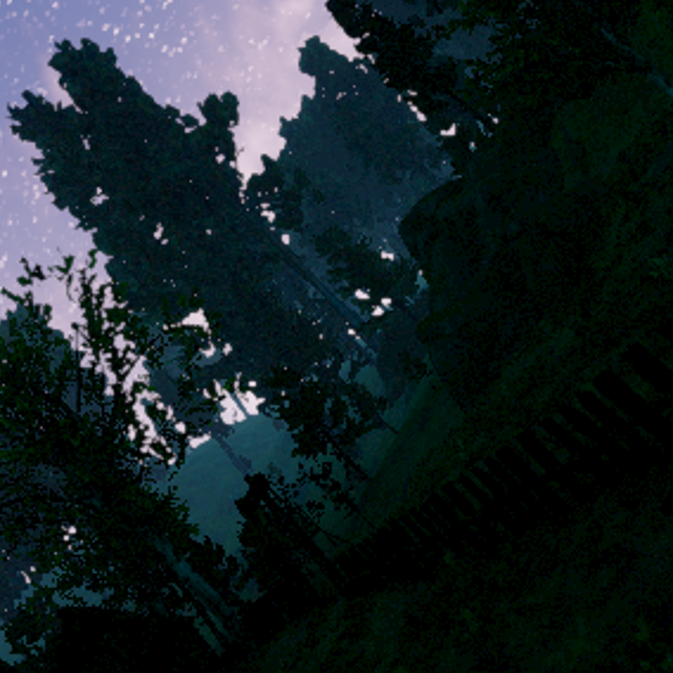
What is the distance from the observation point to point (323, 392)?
2303 inches

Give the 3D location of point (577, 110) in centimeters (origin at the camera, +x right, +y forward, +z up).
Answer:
(1267, 4257, 1216)

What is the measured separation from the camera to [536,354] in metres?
34.0

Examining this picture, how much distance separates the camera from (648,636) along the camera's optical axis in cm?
734

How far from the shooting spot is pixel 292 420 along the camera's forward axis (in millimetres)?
59933

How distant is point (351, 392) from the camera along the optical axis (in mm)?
69513

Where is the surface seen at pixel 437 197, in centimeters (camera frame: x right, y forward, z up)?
(705, 5624, 1006)

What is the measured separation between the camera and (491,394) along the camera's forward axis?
37700 mm

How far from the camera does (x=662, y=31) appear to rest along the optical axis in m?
36.4

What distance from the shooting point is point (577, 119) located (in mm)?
42706

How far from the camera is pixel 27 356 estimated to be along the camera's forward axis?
2472cm
